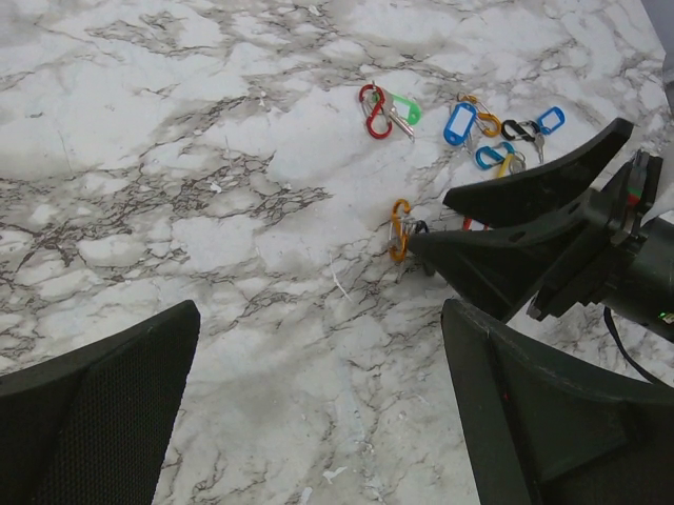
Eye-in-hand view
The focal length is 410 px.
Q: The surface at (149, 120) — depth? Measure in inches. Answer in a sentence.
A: The camera sees the surface at (149, 120) at a depth of 12.0 inches.
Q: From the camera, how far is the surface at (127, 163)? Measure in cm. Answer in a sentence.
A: The depth of the surface at (127, 163) is 29.3 centimeters.
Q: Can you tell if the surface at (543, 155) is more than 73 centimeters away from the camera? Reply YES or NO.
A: NO
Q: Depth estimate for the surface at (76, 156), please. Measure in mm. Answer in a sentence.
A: The camera is separated from the surface at (76, 156) by 283 millimeters.
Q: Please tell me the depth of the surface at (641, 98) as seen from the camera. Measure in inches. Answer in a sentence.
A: The camera is separated from the surface at (641, 98) by 20.6 inches.
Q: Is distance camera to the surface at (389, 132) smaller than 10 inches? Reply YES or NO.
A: NO
